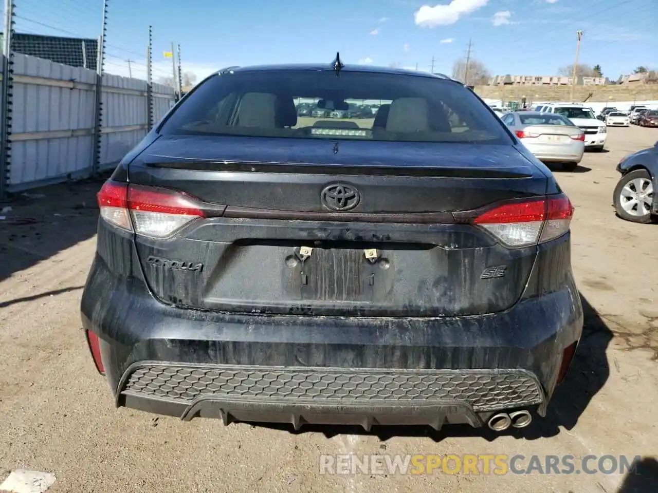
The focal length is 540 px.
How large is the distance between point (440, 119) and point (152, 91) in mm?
13253

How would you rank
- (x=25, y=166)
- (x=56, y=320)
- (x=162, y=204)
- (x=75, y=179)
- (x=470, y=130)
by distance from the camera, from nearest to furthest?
(x=162, y=204) → (x=470, y=130) → (x=56, y=320) → (x=25, y=166) → (x=75, y=179)

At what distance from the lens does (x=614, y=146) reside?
24125 millimetres

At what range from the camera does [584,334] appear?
12.8 ft

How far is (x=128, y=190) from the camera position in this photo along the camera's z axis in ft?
6.48

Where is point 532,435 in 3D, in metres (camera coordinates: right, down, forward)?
(1.03, 0.95, 2.70)

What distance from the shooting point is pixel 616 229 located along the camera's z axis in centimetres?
773

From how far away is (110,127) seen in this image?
11398mm

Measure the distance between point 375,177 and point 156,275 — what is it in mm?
868

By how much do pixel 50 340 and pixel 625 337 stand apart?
4.02 meters

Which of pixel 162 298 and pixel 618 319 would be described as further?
pixel 618 319

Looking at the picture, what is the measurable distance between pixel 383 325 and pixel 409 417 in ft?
1.18

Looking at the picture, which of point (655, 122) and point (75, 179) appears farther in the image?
point (655, 122)

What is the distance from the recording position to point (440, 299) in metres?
1.93

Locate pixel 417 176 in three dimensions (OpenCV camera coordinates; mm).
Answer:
(316, -250, 1913)

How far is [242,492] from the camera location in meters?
2.24

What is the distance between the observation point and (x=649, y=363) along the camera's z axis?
3508 mm

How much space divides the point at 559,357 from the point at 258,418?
117 centimetres

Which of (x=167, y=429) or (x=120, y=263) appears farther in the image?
(x=167, y=429)

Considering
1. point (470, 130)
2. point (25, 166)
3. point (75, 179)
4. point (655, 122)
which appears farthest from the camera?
point (655, 122)

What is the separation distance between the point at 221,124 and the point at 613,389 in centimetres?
268

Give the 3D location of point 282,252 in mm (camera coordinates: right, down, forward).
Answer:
(-164, 23, 1915)

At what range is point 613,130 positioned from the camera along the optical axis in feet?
130
